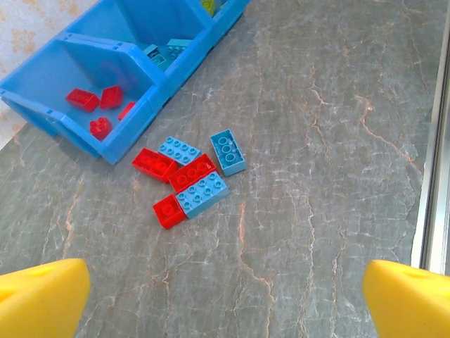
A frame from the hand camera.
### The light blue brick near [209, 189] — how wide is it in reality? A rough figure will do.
36 mm.

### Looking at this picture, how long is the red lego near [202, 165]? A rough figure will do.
65 mm.

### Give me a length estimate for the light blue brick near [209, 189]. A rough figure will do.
62 mm.

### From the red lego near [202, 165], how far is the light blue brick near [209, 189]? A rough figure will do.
43 mm.

